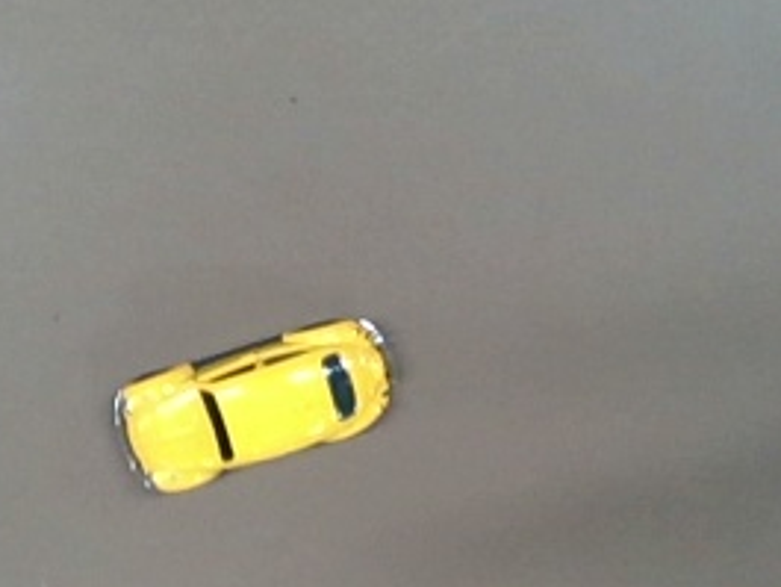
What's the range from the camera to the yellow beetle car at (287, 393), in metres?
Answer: 0.443 m
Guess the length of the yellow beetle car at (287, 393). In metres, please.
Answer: 0.108 m
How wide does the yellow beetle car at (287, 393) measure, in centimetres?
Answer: 4.5 cm
